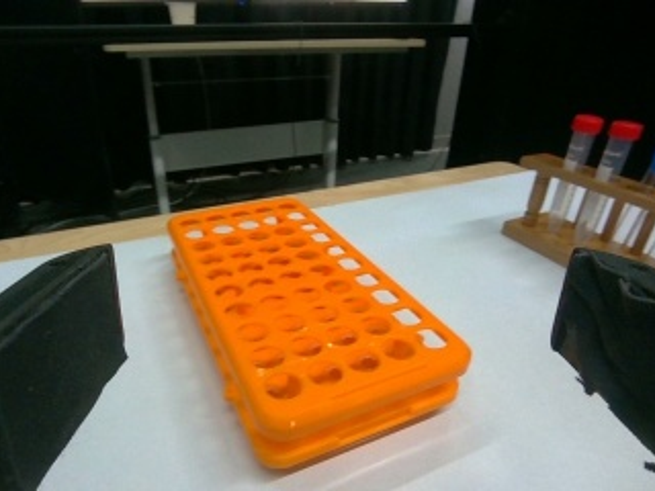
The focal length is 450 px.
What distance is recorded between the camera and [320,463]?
0.23 m

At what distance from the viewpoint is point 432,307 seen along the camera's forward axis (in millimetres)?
364

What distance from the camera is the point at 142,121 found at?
2.03m

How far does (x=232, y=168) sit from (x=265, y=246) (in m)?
2.07

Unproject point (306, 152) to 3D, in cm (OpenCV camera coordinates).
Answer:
(-9.9, -41.3, 197.4)

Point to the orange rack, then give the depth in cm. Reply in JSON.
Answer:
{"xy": [312, 330], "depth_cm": 25.6}

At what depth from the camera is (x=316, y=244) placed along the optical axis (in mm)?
347

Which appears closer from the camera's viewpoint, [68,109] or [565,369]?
[565,369]

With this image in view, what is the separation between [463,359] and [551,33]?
1.26 m

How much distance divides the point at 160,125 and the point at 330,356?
188.1cm

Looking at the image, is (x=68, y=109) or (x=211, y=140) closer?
(x=68, y=109)

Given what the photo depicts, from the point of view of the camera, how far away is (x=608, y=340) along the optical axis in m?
0.08

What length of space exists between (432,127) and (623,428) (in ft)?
8.78

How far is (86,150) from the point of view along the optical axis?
5.009 ft

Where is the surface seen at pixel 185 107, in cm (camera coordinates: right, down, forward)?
(-61.9, -60.0, 188.8)

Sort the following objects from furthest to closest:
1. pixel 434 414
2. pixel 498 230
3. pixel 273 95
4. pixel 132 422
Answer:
pixel 273 95 → pixel 498 230 → pixel 434 414 → pixel 132 422

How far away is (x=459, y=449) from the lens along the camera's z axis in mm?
248

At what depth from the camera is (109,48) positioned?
1067 millimetres
